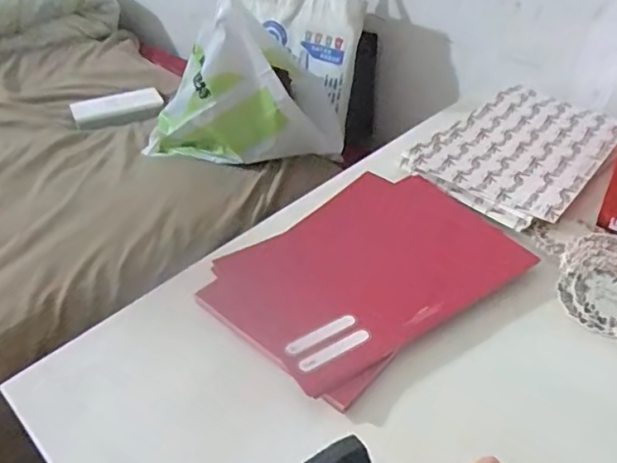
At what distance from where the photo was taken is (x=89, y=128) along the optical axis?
102.8 centimetres

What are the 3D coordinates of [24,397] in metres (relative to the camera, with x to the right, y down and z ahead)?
(-0.224, 0.130, 0.432)

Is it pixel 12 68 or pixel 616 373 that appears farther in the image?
pixel 12 68

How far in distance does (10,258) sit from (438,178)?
566mm

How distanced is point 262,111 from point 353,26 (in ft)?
0.70

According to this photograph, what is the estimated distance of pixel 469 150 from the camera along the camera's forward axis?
643 millimetres

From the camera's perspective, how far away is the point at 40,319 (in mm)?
649

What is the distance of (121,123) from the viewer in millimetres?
1049

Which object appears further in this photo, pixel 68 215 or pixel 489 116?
pixel 68 215

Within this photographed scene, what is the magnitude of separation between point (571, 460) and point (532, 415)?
0.04m

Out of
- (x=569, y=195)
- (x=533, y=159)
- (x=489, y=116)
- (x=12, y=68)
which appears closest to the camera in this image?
(x=569, y=195)

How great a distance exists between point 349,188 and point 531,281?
224mm

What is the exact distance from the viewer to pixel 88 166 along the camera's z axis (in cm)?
91.1

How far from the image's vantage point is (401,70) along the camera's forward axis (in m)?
0.94

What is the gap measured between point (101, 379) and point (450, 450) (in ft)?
0.91

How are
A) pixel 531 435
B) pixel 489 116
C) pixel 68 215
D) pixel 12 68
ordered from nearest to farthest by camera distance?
pixel 531 435 < pixel 489 116 < pixel 68 215 < pixel 12 68

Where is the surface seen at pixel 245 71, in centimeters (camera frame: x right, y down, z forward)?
(-9.0, -23.3, 76.5)

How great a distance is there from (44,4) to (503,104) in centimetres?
111.3

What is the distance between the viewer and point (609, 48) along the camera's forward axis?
2.296 ft

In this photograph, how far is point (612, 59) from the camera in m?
0.70

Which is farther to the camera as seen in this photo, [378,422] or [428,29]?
[428,29]

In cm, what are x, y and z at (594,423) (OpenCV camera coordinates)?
(21.7, 14.5, 40.3)

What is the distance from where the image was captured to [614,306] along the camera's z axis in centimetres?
46.5
